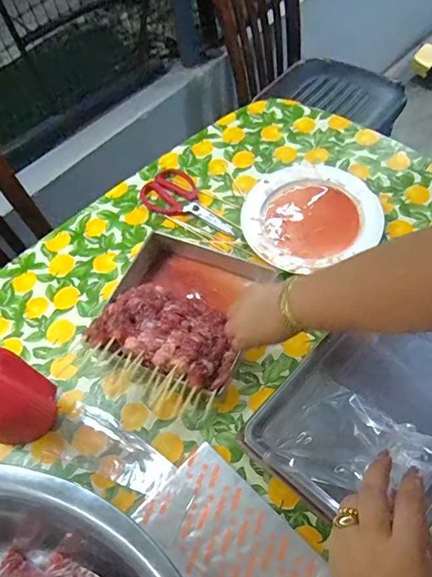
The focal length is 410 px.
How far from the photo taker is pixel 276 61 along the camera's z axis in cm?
154.2

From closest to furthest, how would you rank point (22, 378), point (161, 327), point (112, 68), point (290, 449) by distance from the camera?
point (290, 449), point (22, 378), point (161, 327), point (112, 68)

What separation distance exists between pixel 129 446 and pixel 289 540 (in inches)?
10.50

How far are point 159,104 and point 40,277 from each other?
2.931 ft

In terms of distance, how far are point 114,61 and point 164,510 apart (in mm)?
1299

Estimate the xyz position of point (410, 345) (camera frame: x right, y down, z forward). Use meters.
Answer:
(0.261, 0.078, 0.522)

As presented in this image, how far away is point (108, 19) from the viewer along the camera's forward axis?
52.32 inches

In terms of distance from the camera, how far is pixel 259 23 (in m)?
1.437

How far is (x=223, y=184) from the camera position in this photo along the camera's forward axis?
0.860 m

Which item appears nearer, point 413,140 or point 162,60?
point 162,60

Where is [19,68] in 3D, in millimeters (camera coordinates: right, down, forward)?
(-510, -557, 1281)

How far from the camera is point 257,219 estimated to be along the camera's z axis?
30.57 inches

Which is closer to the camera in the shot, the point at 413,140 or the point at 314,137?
the point at 314,137

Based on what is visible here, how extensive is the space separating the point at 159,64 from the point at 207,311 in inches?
40.23

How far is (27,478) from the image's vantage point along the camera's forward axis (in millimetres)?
442

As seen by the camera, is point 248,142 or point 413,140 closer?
point 248,142

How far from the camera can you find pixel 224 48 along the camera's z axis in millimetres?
1424

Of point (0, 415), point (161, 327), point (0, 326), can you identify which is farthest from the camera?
point (0, 326)

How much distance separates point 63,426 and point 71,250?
34.3 centimetres

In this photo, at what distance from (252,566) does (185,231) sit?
0.576m

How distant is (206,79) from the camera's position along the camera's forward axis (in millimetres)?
1473

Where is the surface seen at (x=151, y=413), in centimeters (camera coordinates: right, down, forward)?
(-9.9, 19.7, 61.8)

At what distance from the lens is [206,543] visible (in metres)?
0.491
